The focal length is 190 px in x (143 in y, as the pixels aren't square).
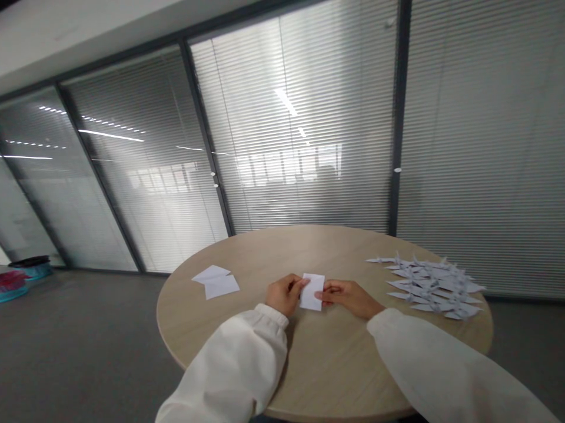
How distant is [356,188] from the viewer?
3.785ft

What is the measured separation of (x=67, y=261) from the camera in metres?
2.208

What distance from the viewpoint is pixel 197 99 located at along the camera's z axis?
1.122 m

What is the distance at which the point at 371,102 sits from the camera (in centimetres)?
101.2

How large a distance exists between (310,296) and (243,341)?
0.159 m

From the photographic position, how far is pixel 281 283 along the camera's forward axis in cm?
37.4

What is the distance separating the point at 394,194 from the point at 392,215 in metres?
0.179

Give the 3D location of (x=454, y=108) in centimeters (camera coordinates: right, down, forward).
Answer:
(81.0, -65.2, 95.1)

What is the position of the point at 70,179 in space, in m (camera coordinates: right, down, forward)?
(-2.198, -0.443, 1.800)

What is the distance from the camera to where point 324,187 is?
1.412 metres

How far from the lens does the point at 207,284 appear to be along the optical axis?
0.519 m

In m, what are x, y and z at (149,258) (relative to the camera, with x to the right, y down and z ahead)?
(-1.466, 0.689, 1.967)

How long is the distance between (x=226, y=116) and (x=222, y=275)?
4.043 ft

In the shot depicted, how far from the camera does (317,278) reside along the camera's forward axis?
1.305 feet

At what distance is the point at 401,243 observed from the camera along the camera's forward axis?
2.273 ft

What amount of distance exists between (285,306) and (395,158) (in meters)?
1.136
